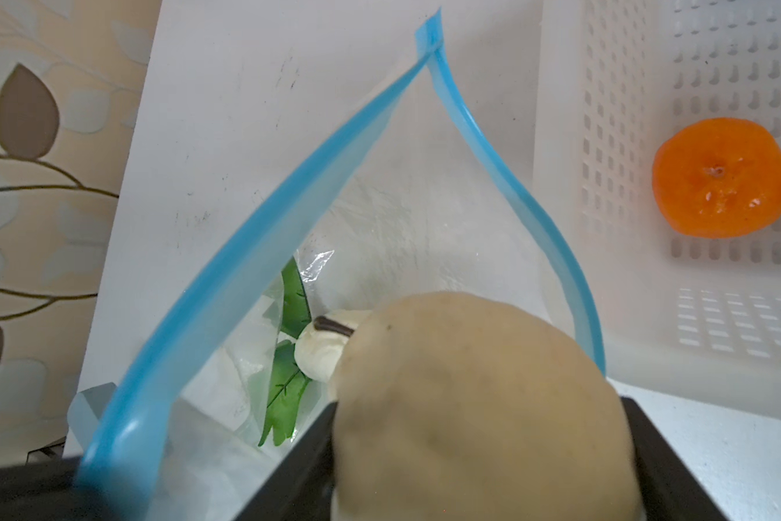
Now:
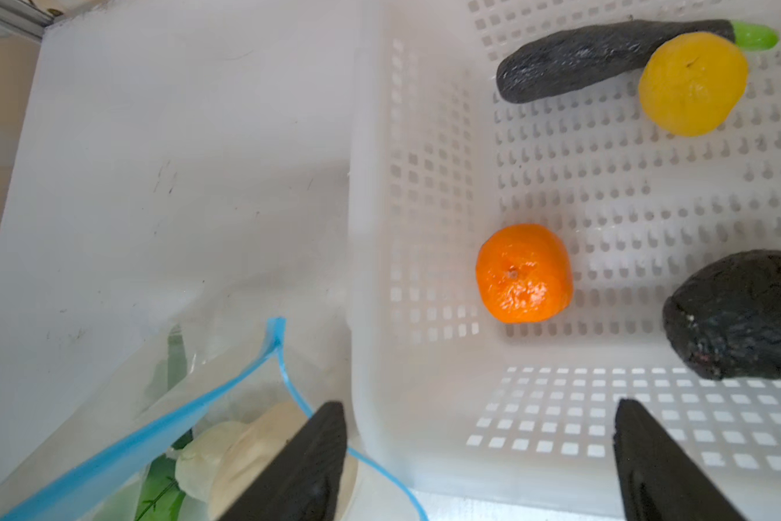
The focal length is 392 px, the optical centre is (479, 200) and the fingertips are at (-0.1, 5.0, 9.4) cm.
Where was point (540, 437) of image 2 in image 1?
out of view
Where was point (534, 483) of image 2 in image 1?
out of view
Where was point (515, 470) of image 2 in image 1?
[772, 373]
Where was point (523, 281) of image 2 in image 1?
[732, 181]
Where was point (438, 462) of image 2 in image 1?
[648, 350]
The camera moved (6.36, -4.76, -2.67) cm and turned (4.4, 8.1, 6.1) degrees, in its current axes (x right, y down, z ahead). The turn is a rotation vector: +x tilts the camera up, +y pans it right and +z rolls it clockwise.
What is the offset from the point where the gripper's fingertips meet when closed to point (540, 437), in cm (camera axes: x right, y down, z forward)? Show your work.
In image 1: out of view, so can't triangulate
Estimated depth ~ 16.9 cm
Right of the camera ~ 2.6 cm
Down from the camera ~ 9.6 cm
From the fingertips = (right, down, depth) - fingertips = (2.6, 9.6, 16.9) - (-0.1, 5.0, 9.4) = (2.7, 4.6, 7.5) cm
Between the fingers? no
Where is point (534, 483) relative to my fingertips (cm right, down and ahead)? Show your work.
In image 1: out of view, so can't triangulate
Estimated depth ~ 14.9 cm
Right of the camera ~ 2.1 cm
Down from the camera ~ 10.1 cm
From the fingertips = (right, down, depth) - fingertips = (2.1, 10.1, 14.9) - (-0.1, 5.0, 9.4) = (2.2, 5.1, 5.5) cm
Between the fingers? no
